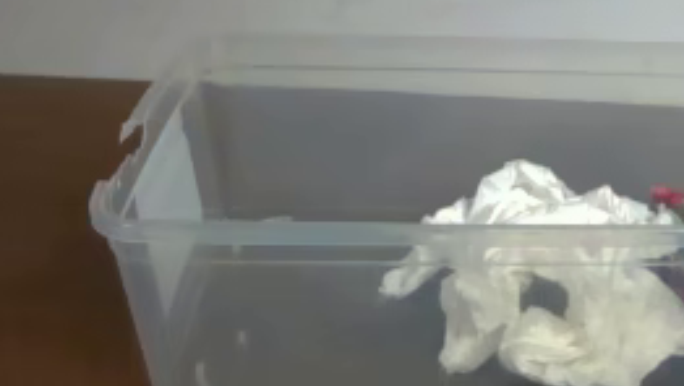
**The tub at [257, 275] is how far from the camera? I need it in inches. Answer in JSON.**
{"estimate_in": 11.5}

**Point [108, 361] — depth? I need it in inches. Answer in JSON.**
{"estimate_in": 15.0}

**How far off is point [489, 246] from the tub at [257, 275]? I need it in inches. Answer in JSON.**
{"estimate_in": 3.1}

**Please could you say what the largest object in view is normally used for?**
Storing or holding things

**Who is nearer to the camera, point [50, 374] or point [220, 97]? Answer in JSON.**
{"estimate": "point [50, 374]"}

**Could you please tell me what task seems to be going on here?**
Possibly sorting or clearing away items

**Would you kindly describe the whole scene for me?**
A clear plastic container with a chipped, broken rim at its left corner takes up most of the view. A crumpled white, thin-looking material is inside it on the right, with a small bit of red at the right edge of the photo. There is a dark brown surface on the left and a pale area along the top.

